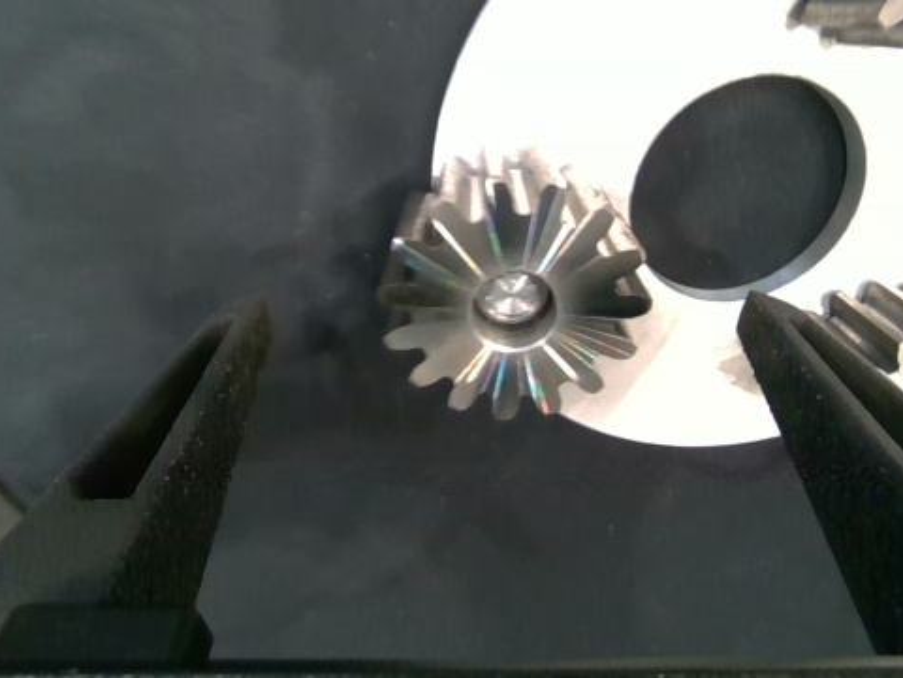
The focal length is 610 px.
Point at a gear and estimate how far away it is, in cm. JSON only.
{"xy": [512, 290], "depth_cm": 11.7}
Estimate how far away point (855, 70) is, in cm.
12.2
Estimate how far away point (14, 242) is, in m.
0.156
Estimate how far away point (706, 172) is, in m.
0.140
